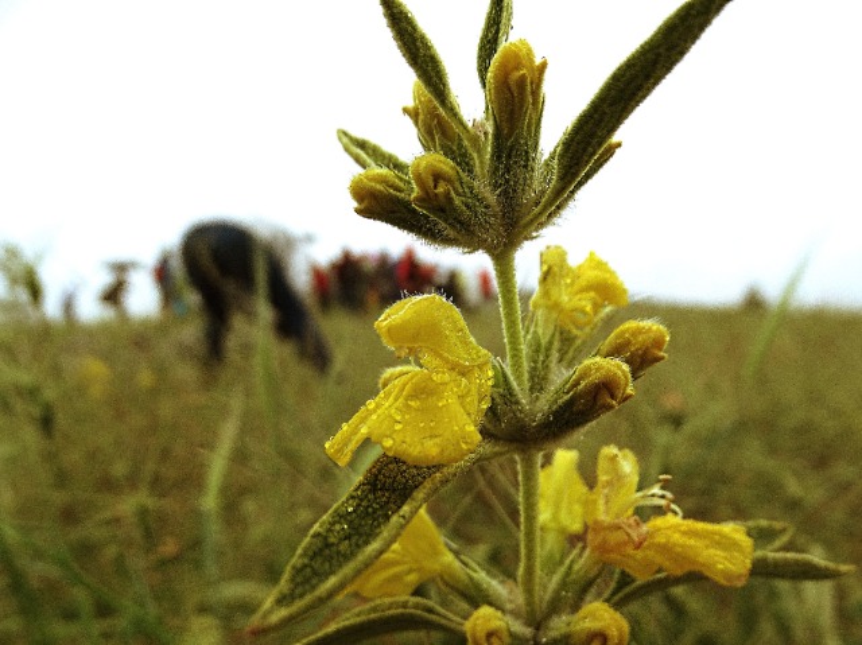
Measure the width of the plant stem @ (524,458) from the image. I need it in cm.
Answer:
The plant stem @ (524,458) has a width of 0.4 cm.
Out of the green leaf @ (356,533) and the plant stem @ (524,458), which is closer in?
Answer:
Comparing the green leaf @ (356,533) and the plant stem @ (524,458), the smaller distance from the camera belongs to the green leaf.
